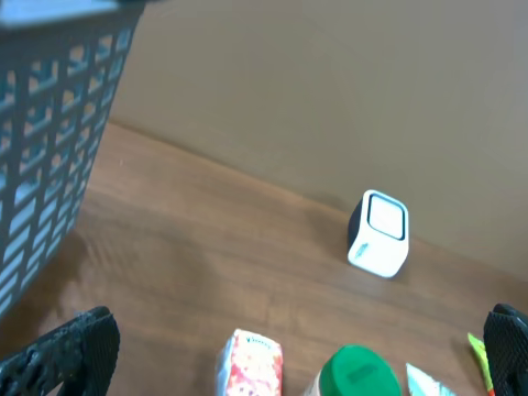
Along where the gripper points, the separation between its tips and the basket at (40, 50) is 10 cm.
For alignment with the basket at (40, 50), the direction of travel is left.
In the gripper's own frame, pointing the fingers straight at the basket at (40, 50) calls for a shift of 12 cm to the left and 6 cm up.
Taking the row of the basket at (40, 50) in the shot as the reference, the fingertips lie below it.
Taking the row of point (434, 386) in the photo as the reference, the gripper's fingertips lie above it.
